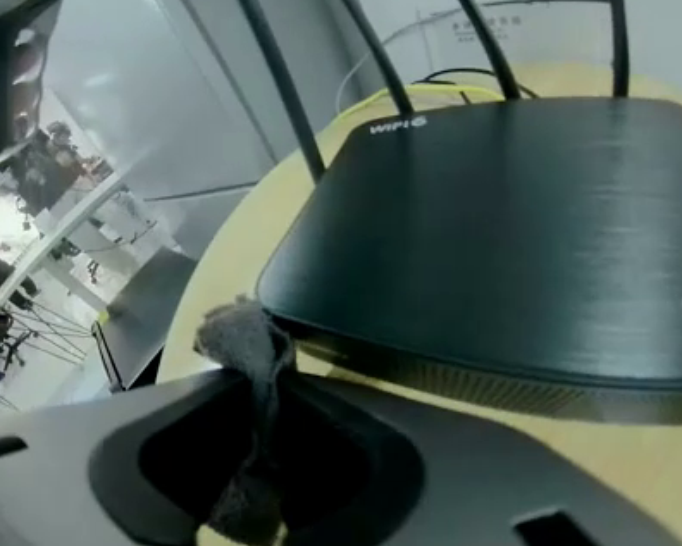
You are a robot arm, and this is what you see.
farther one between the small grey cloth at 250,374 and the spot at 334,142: The spot at 334,142.
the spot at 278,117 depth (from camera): 14.7 inches.
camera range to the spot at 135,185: 20.1 inches.
